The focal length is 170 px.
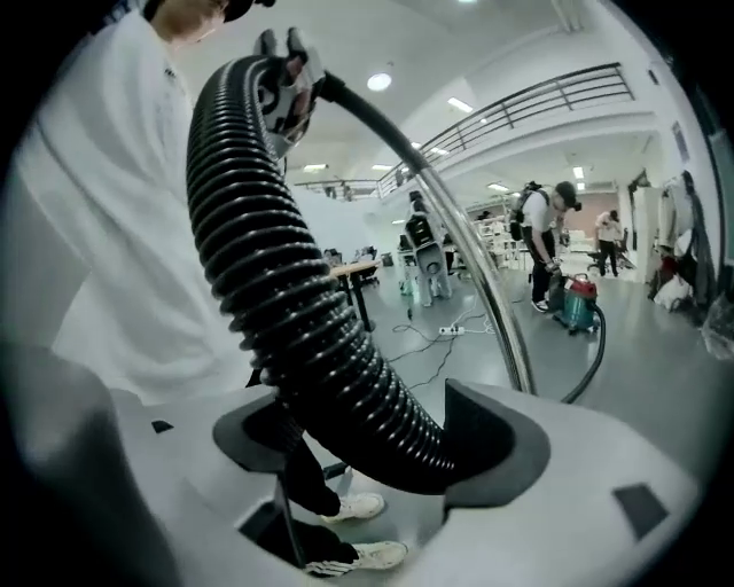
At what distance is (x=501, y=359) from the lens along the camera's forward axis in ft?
3.51
